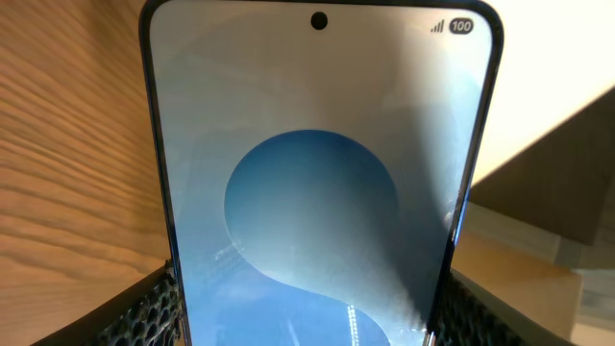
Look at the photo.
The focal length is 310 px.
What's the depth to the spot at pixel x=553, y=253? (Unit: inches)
roughly 33.5 inches
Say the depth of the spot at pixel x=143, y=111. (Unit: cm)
roughly 26.0 centimetres
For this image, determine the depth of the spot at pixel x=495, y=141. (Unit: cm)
roughly 44.0 centimetres
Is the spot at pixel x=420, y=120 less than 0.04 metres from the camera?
no
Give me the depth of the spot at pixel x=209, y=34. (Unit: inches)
roughly 2.6 inches
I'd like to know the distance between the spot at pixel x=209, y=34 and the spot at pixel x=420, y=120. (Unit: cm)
roughly 5.0 centimetres
